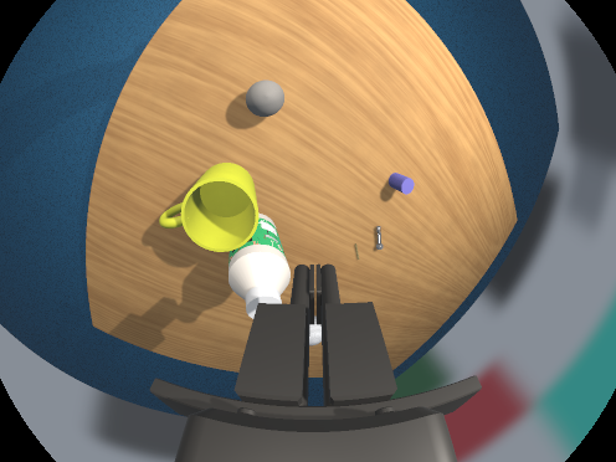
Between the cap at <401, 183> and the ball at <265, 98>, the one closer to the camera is the ball.
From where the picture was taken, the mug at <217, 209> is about 241 mm away.
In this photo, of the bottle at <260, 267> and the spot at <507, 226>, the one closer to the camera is the bottle at <260, 267>.
